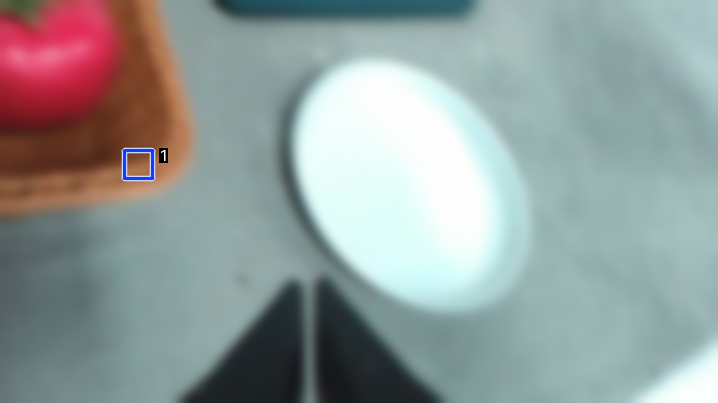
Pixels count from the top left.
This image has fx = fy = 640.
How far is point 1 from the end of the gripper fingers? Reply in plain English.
Estimated at 0.193 m.
